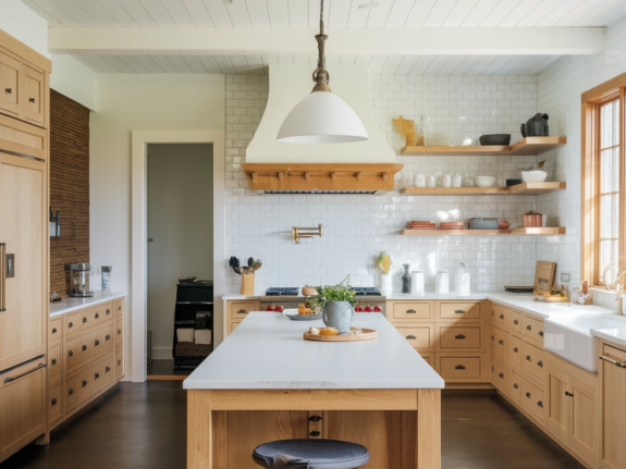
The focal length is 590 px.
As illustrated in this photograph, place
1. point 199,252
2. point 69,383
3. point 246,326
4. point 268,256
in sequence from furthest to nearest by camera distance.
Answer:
1. point 199,252
2. point 268,256
3. point 69,383
4. point 246,326

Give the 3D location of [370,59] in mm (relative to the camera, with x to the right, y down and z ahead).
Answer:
(588, -1783, 5991)

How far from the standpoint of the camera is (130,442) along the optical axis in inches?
181

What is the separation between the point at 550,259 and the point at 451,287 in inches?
43.0

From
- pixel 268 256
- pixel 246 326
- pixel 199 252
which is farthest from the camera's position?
pixel 199 252

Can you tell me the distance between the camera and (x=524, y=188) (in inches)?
233

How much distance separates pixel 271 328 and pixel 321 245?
8.65 ft

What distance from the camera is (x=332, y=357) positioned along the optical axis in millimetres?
2975

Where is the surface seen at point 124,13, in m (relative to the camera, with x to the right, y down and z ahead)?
(-1.52, -1.78, 4.77)

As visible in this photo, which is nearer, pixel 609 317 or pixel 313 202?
pixel 609 317

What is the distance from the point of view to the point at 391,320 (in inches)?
238

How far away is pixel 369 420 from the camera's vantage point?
3118mm

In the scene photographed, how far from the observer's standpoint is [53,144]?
5.72 meters

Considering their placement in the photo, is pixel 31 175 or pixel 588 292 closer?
pixel 31 175

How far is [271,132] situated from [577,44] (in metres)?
2.90

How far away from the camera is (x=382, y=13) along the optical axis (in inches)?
187

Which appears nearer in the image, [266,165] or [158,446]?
[158,446]

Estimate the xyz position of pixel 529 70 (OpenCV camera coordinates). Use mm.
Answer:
(2350, -1783, 6354)

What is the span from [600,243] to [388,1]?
114 inches

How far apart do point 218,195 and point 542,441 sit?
402 cm

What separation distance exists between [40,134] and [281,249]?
2891 millimetres

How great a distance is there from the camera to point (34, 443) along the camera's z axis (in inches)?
180

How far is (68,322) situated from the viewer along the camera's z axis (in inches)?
196
